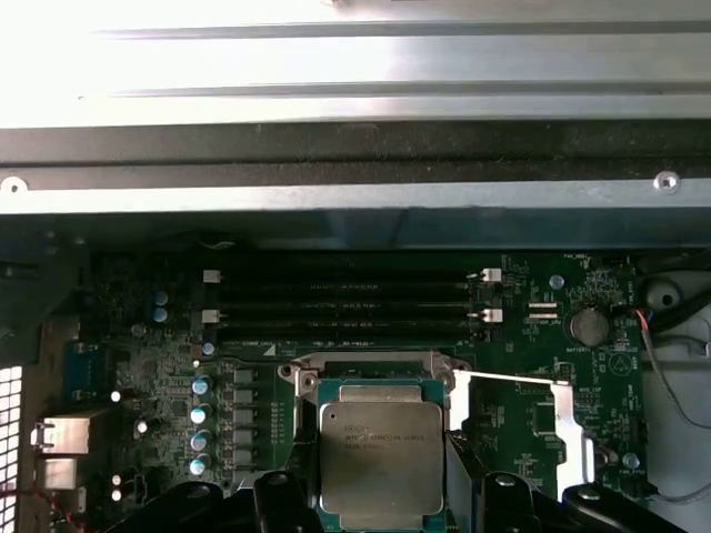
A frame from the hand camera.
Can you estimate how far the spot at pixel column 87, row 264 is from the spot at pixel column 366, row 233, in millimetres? Close to 133 millimetres.
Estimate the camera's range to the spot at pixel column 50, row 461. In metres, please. Estimated at 0.207 metres.
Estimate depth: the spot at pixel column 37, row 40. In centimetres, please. I'd say 28.0 centimetres.
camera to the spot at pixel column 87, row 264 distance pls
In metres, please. Roughly 0.206 metres from the viewpoint.
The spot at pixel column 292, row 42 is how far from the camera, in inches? Its depth is about 10.9 inches.
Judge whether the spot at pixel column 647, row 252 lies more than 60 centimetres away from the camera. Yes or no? no
